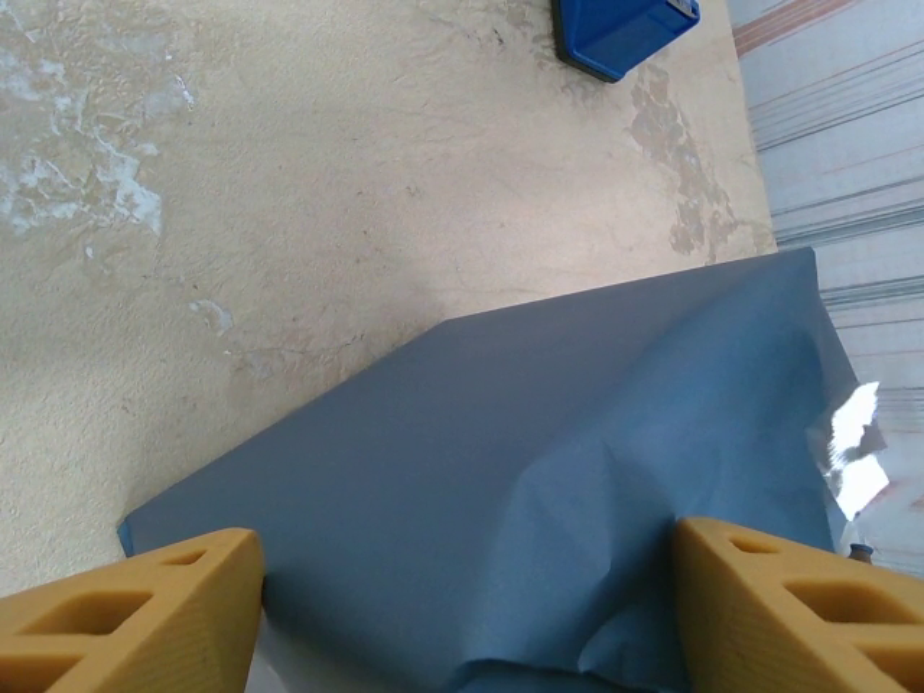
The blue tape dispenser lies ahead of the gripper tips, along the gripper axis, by 11.7 inches.
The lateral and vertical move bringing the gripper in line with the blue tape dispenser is 3.7 inches to the right and 3.7 inches up.
